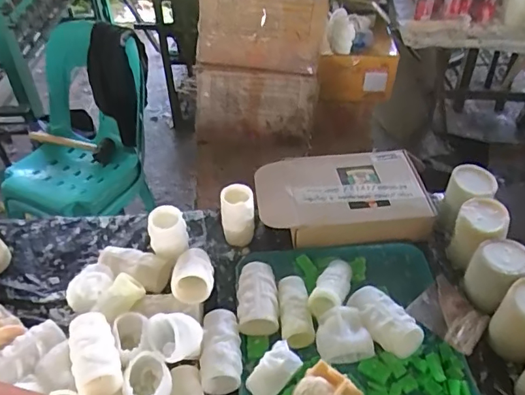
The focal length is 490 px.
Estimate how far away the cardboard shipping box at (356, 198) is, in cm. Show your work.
Edge pixels: (257, 207), (429, 195)
Real size ~ 33.7 cm
Size in the image = sqrt((429 - 257)**2 + (207 - 195)**2) = 172 px
Distance = focal length * real size / size in the image = 490 * 33.7 / 172 = 96.0 cm
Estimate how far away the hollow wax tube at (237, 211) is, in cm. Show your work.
Edge pixels: (236, 183), (239, 247)
Real size ~ 11.8 cm
Size in the image = sqrt((239 - 236)**2 + (247 - 183)**2) = 64 px
Distance = focal length * real size / size in the image = 490 * 11.8 / 64 = 90.3 cm
